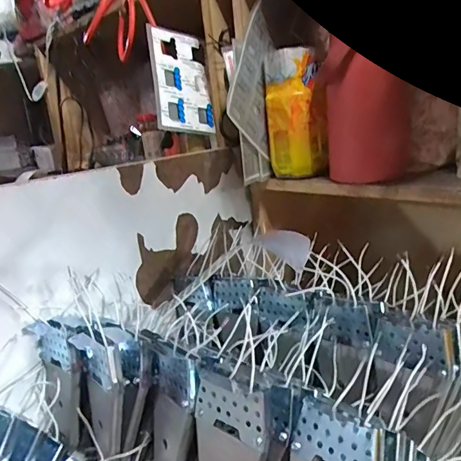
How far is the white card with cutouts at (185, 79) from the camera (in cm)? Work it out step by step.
Edges: (175, 31), (188, 133)
Actual size ≈ 15.3 cm
Size in the image = √((188 − 175)² + (133 − 31)²) = 103 px
Focal length ≈ 430 px
Distance from the camera = focal length × actual size / size in the image = 430 × 15.3 / 103 = 63.9 cm
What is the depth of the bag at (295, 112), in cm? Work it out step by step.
Edges: (293, 47), (299, 178)
Actual size ≈ 17.7 cm
Size in the image = √((299 − 293)² + (178 − 47)²) = 131 px
Distance from the camera = focal length × actual size / size in the image = 430 × 17.7 / 131 = 58.1 cm
